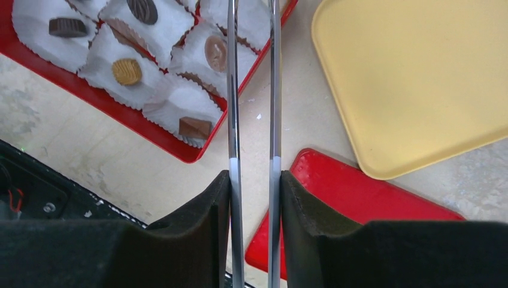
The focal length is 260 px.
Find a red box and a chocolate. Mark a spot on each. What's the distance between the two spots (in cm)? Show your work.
Red box: at (15, 50), depth ≈ 25.7 cm
Chocolate: at (66, 27), depth ≈ 27.2 cm
Offset in the image plane ≈ 5.0 cm
Depth offset = 27.2 - 25.7 = 1.5 cm
Total distance = √(offset in the image plane² + depth offset²) = √(5.0² + 1.5²) = 5.2 cm
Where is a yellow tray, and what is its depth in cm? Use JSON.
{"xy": [413, 53], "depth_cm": 27.7}
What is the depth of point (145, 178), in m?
0.354
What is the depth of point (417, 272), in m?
0.031
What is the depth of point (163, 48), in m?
0.282
